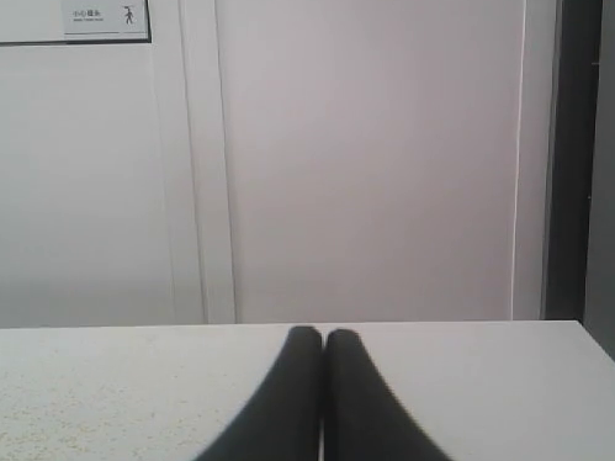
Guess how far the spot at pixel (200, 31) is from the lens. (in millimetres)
879 mm, roughly.
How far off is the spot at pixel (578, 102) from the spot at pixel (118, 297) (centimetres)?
Straight line: 75.5 cm.
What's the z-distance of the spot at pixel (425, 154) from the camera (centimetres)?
That's 89.1 cm.
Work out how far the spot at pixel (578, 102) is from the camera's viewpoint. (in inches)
Around 31.7 in.
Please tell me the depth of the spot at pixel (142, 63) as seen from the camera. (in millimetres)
Its depth is about 899 mm.
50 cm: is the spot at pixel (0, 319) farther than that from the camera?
yes
